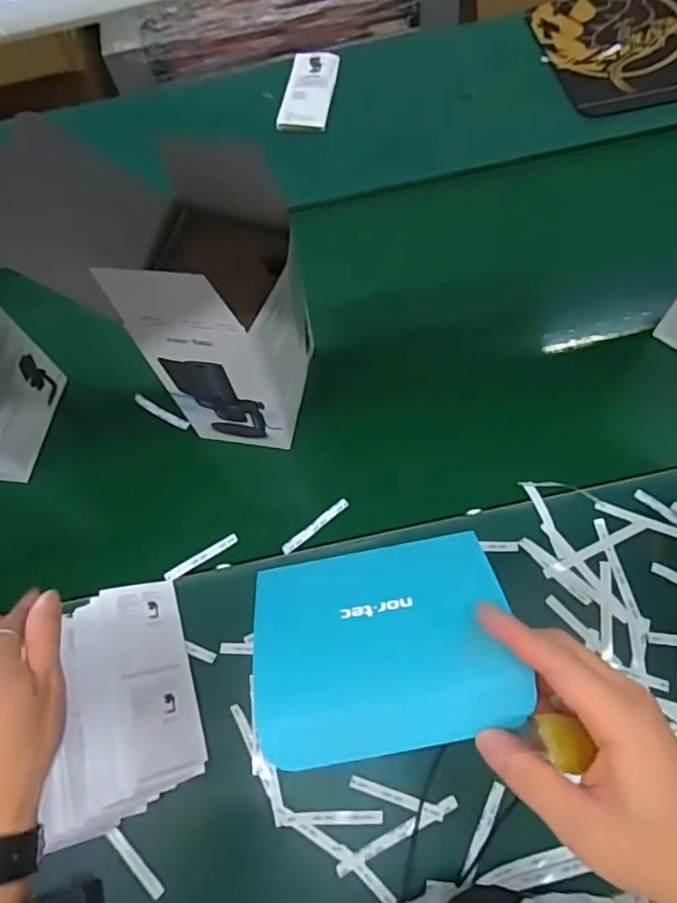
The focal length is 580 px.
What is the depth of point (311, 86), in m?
0.933
